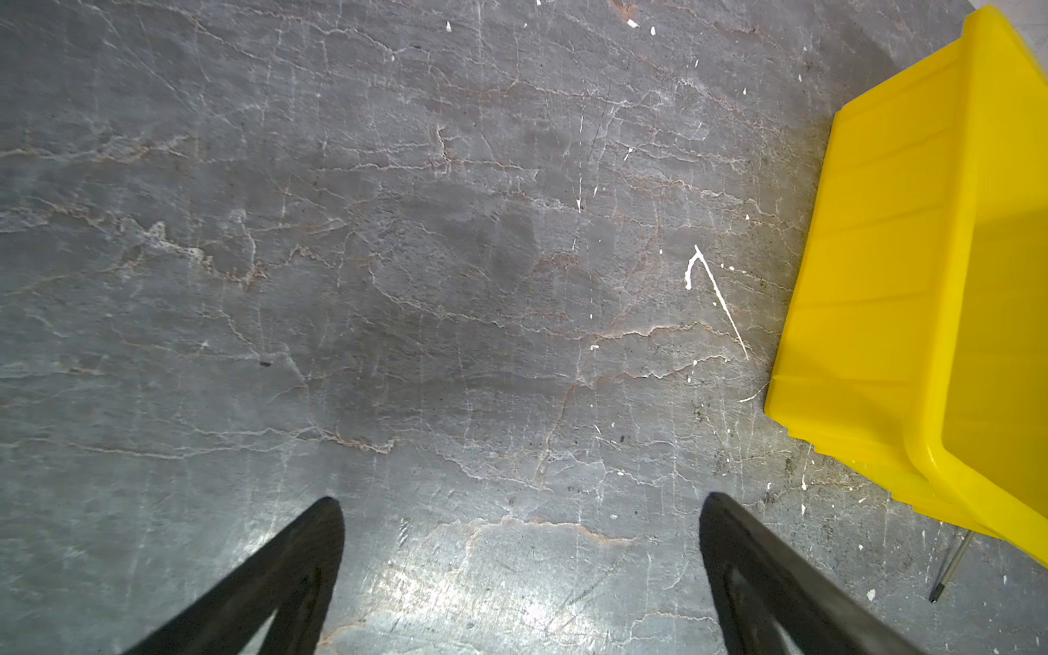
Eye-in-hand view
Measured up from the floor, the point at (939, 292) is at 7.2 cm.
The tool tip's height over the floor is 6.8 cm.
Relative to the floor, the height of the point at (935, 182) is 6.4 cm.
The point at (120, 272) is 0.0 cm above the floor.
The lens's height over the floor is 16.3 cm.
